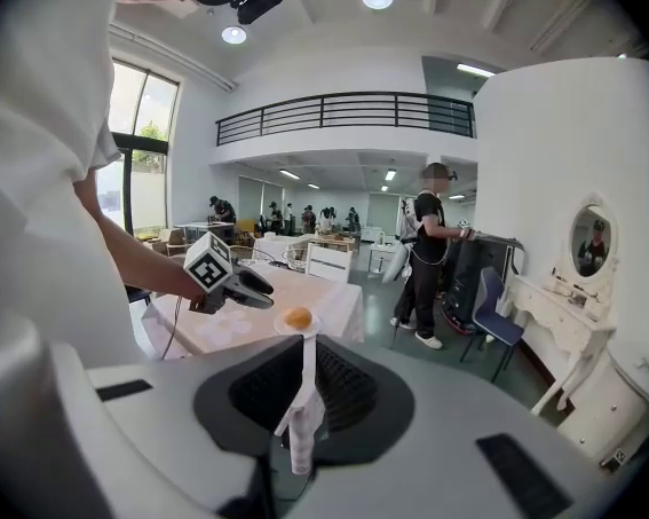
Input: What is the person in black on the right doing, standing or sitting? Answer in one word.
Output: Standing
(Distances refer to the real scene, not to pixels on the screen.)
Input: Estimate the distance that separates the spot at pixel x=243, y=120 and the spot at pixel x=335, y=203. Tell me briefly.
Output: ~3.6 metres
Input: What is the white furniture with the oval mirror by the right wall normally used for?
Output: It is a dressing table, normally used for grooming or putting on makeup while looking in the mirror.
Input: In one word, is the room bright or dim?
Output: Bright
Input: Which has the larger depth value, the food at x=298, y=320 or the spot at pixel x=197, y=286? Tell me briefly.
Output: It's the food at x=298, y=320.
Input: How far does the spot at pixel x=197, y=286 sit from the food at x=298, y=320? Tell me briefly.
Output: Around 0.3 metres.
